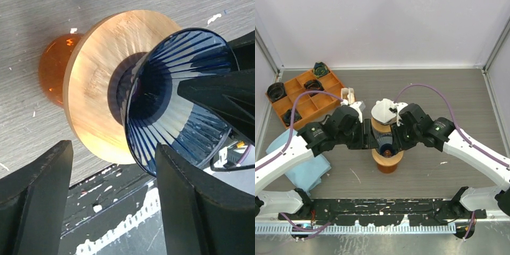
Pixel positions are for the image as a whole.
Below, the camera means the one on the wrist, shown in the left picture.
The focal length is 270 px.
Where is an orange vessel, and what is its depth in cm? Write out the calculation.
Pixel: (53, 71)
Edge pixels: (47, 97), (64, 35)
Size in pixels = √((64 - 47)² + (97 - 35)²) = 64 px
True size ≈ 7.4 cm
Depth = focal length · true size / size in pixels = 270 · 7.4 / 64 = 31.2 cm
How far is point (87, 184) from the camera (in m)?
0.38
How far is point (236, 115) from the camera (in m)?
0.18
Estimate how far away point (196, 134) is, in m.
0.21
